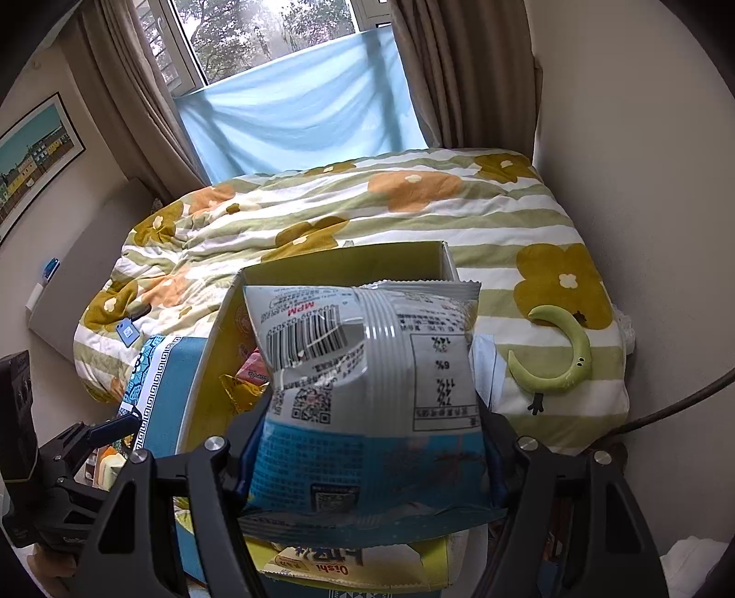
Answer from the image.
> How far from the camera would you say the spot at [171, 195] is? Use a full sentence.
From where the picture was taken, the spot at [171, 195] is about 1.187 metres away.
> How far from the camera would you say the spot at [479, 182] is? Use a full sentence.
From where the picture was taken, the spot at [479, 182] is about 0.711 metres away.
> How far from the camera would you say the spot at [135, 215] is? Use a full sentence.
From where the picture was taken, the spot at [135, 215] is about 1.060 metres away.
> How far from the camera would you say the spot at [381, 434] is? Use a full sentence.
From where the picture was taken, the spot at [381, 434] is about 0.074 metres away.
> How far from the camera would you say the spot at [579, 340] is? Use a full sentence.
From where the picture was taken, the spot at [579, 340] is about 0.401 metres away.
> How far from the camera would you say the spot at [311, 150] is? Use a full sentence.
From where the picture was taken, the spot at [311, 150] is about 1.184 metres away.
